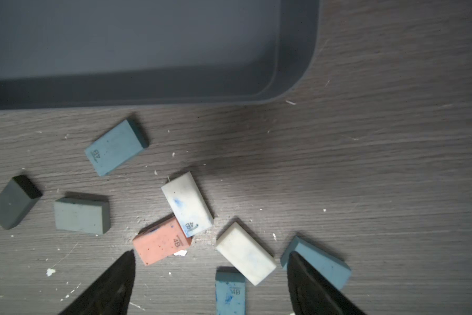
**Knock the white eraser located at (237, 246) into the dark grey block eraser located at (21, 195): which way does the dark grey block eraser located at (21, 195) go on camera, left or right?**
Left

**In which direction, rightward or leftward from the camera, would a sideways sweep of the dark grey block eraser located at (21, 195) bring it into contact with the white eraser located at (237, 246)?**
Rightward

